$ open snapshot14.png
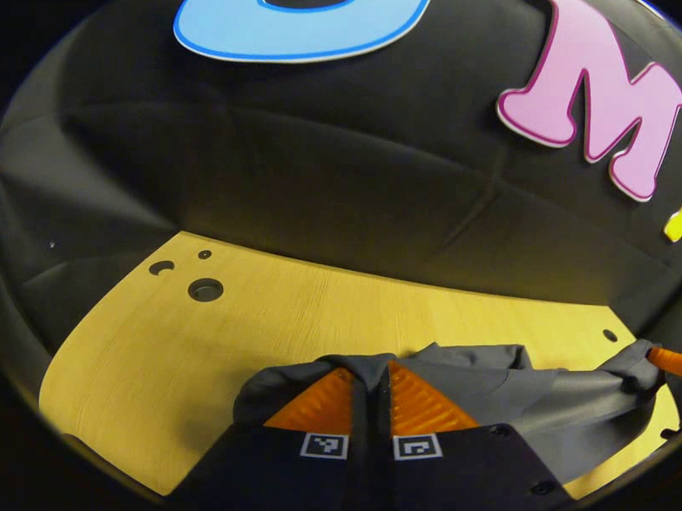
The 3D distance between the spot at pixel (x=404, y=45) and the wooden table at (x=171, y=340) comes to 17.3 inches.
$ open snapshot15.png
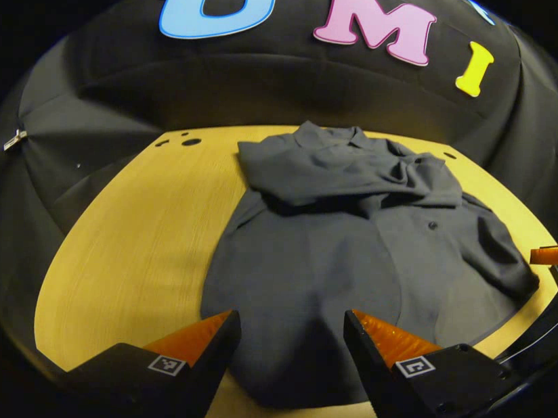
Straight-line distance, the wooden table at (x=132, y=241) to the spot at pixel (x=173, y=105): 19.7 inches.
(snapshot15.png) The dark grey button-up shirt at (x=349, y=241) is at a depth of 8.5 inches.
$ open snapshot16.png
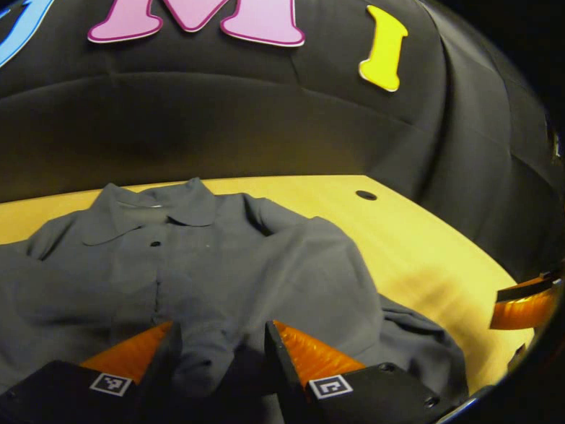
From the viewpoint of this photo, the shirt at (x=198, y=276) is 8.5 inches away.
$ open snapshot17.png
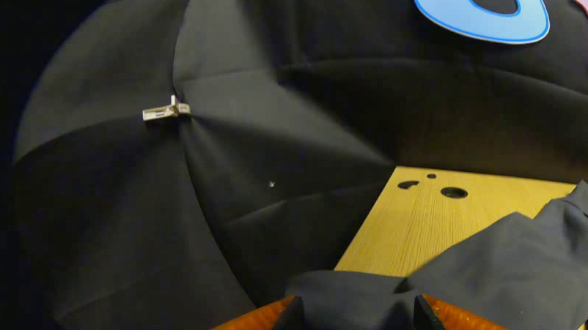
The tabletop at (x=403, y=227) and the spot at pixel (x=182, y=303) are 19.2 inches apart.
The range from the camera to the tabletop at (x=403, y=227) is 11.1 inches.
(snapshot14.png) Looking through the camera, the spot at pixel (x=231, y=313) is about 13.0 inches away.
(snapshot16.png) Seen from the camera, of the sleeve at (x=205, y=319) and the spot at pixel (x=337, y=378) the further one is the sleeve at (x=205, y=319).
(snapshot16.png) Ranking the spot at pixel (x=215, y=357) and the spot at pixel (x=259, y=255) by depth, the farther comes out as the spot at pixel (x=259, y=255).
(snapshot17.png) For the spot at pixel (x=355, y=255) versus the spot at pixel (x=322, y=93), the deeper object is the spot at pixel (x=322, y=93).
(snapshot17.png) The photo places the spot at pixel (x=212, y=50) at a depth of 17.8 inches.
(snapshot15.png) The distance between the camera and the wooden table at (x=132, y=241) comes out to 8.9 inches.
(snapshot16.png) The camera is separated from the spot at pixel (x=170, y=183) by 16.0 inches.
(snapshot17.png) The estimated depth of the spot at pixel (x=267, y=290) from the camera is 20.6 inches.
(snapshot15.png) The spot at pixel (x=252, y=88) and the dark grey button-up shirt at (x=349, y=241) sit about 20.5 inches from each other.
